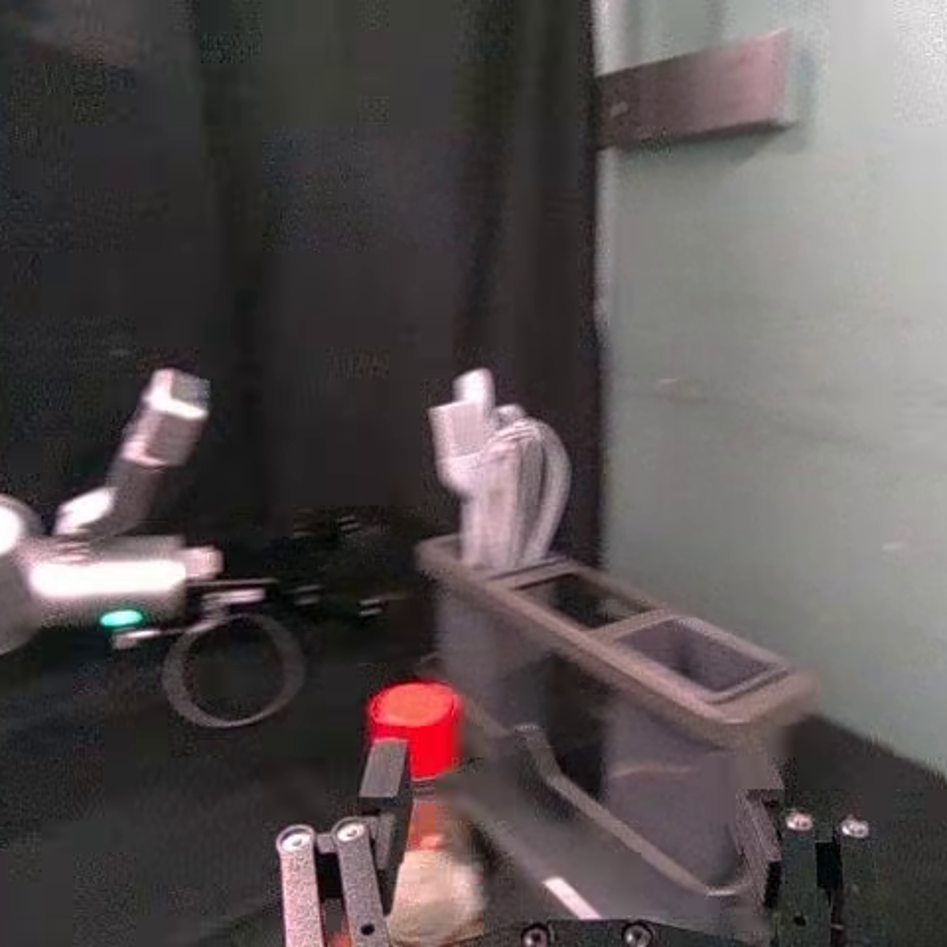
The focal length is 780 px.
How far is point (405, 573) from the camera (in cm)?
83.9
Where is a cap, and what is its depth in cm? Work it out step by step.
Pixel: (421, 715)
Edges: (369, 730), (460, 730)
Span in the image = 460 - 369 = 91 px
Actual span: about 3.2 cm
Distance = focal length * actual span / span in the image = 780 * 3.2 / 91 = 27.4 cm
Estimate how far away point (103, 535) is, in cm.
47.8
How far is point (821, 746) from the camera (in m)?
0.56
